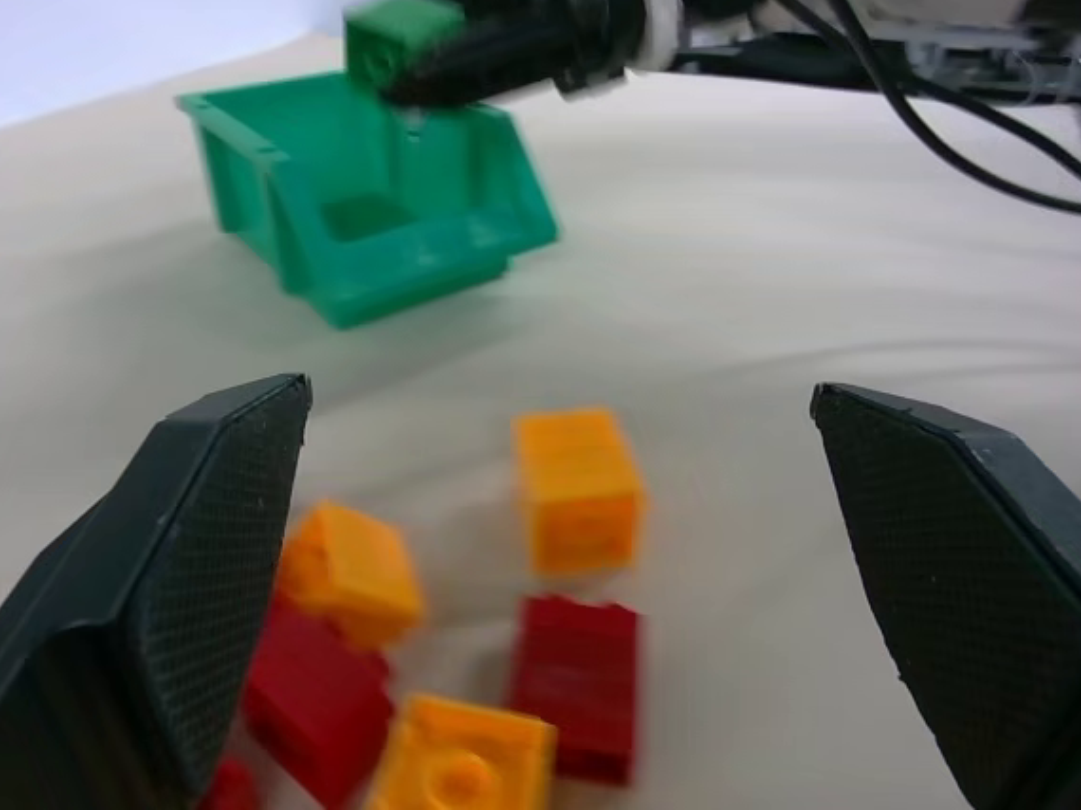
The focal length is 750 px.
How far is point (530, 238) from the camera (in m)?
0.346
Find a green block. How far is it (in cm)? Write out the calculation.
Position in the image: (378, 207)
Edges: (221, 226), (514, 129)
Span in the image = sqrt((514 - 221)^2 + (226 - 129)^2) = 309 px
Actual span: about 16.5 cm
Depth = focal length * actual span / span in the image = 750 * 16.5 / 309 = 40.0 cm
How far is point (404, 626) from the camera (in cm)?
18.6
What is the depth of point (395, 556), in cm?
19.9
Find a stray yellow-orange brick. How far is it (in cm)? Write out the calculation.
Position in the image: (583, 488)
Edges: (574, 411), (592, 569)
Span in the image = sqrt((592 - 574)^2 + (569 - 411)^2) = 159 px
Actual span: about 4.7 cm
Depth = focal length * actual span / span in the image = 750 * 4.7 / 159 = 22.2 cm
